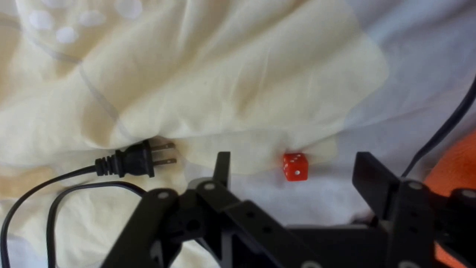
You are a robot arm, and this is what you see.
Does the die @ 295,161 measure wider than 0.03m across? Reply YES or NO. NO
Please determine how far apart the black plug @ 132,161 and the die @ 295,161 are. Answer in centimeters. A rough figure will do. The distance is about 11cm.
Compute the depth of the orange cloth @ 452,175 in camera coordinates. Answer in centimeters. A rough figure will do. I'd say 18cm.
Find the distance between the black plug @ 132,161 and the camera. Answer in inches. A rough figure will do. Around 7in.
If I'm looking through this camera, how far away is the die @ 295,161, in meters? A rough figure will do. Maybe 0.19m.
